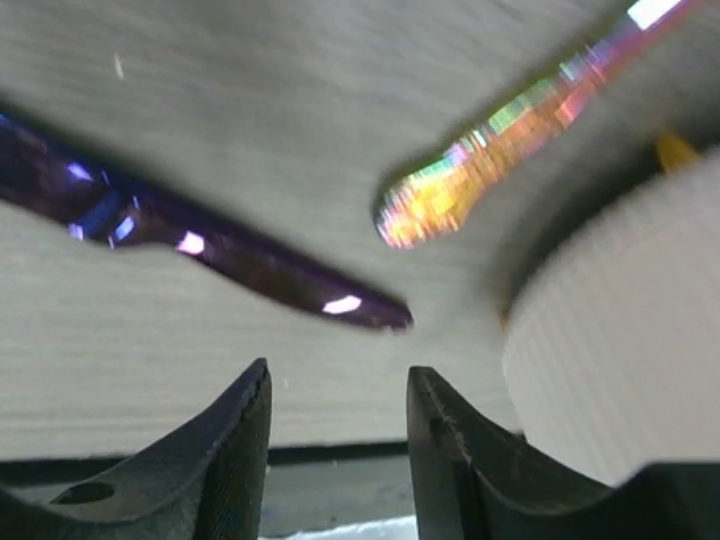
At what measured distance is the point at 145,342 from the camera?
7.34 inches

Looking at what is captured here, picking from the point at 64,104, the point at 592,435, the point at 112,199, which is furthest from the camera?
the point at 592,435

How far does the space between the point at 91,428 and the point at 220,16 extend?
0.17m

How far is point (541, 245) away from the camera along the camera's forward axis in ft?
0.66

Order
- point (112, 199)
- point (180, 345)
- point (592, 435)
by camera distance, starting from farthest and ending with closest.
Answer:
point (180, 345) → point (592, 435) → point (112, 199)

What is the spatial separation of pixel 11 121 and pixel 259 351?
4.42 inches

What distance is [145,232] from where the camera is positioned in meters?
0.15

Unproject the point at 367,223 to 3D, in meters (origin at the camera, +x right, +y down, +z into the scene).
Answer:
(0.002, -0.012, 0.169)

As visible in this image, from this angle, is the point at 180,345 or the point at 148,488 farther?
the point at 180,345

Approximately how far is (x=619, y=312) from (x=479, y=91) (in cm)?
6.6

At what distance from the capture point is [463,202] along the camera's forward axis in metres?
0.17

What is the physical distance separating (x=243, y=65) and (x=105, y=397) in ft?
0.44

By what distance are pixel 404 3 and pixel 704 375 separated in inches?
4.05

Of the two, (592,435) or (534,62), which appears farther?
(592,435)

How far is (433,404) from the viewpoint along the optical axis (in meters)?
0.11

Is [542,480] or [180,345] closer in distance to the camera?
[542,480]

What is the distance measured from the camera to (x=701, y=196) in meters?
0.16

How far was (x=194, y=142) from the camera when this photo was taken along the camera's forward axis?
0.433 ft

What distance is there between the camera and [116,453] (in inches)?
9.58

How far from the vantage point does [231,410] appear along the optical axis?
4.33 inches

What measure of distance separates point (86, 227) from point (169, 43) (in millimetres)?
51

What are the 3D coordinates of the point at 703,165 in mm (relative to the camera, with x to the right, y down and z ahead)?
(89, -27, 162)

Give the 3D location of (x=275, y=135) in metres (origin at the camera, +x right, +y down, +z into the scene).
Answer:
(-0.018, -0.029, 0.137)
